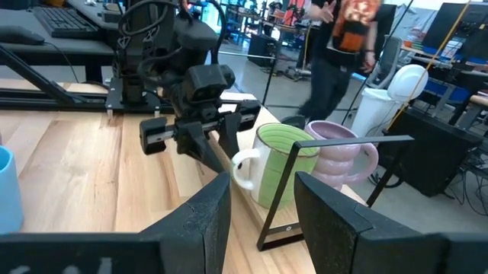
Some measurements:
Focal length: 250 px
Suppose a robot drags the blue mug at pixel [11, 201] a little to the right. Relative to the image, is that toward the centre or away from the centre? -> Toward the centre.
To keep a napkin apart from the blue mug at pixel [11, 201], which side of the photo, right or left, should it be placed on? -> Right.
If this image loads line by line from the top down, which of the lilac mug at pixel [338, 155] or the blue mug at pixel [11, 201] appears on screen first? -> The lilac mug.
